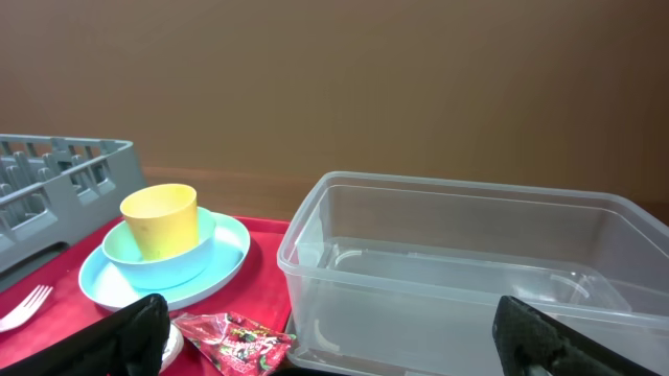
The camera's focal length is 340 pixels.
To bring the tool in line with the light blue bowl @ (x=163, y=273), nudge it left.
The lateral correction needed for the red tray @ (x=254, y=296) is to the left.
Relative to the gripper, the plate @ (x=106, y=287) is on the left.
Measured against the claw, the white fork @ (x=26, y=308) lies left.
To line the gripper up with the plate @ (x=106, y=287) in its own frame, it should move 24 centimeters to the left and 18 centimeters down.
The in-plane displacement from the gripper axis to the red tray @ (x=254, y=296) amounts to 8 centimeters to the left and 18 centimeters down.
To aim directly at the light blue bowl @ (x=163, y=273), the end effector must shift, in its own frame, down.
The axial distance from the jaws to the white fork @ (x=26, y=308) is 18 centimeters.
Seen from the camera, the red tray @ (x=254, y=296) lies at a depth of 36 centimeters.
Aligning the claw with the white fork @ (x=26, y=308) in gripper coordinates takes 31 centimeters to the left and 18 centimeters down.
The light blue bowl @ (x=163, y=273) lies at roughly 34 centimeters from the camera.
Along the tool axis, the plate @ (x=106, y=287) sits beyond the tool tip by 21 centimeters.
